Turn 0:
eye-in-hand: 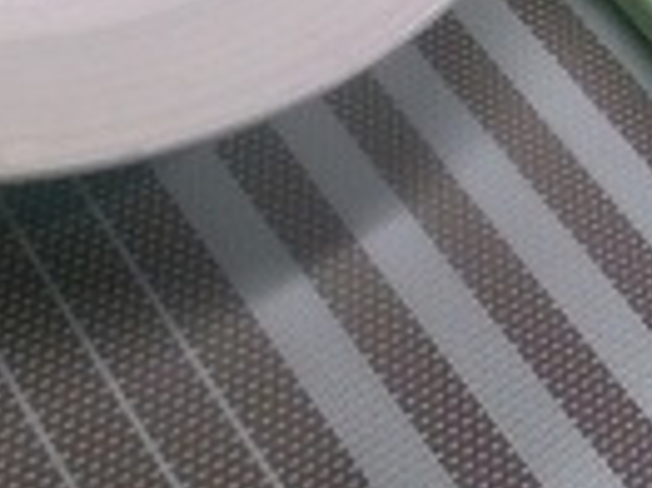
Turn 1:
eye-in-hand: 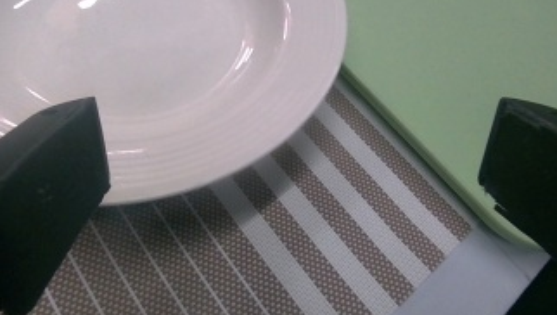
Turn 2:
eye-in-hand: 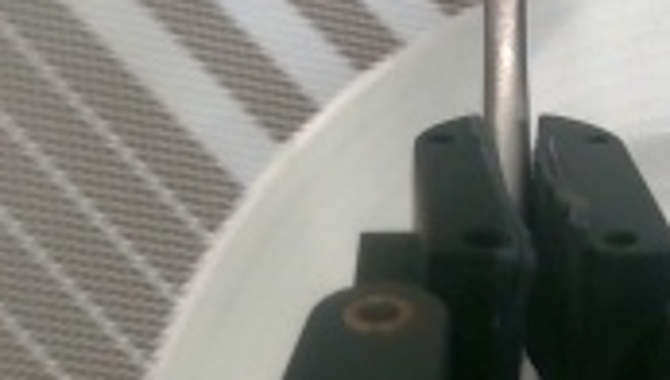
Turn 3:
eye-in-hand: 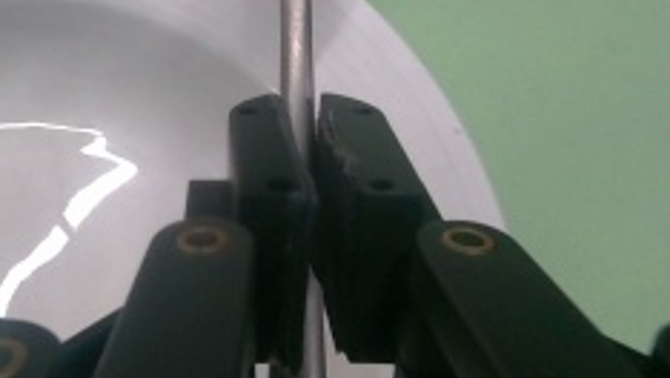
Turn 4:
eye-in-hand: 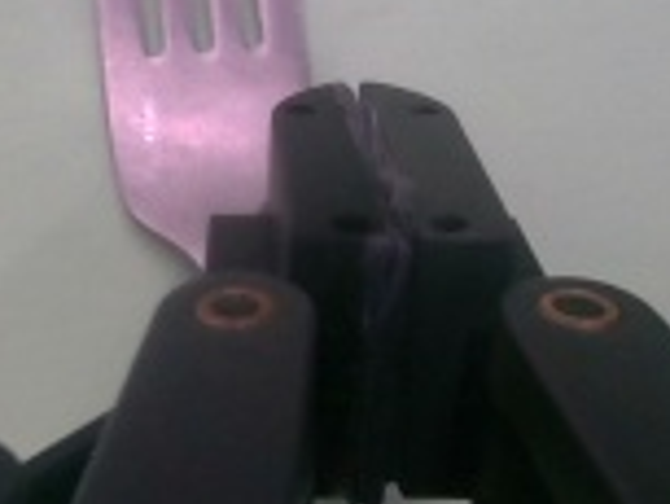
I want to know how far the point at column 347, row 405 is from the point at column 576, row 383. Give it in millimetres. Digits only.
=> 23
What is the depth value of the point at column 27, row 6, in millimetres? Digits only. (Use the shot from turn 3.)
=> 137
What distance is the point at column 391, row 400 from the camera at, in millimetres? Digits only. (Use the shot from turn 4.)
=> 88
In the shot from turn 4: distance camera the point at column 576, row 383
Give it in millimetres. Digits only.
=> 73
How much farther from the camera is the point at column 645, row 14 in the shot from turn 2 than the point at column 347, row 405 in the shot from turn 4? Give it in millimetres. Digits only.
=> 57
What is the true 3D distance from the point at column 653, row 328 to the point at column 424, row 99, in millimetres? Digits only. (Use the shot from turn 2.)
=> 72
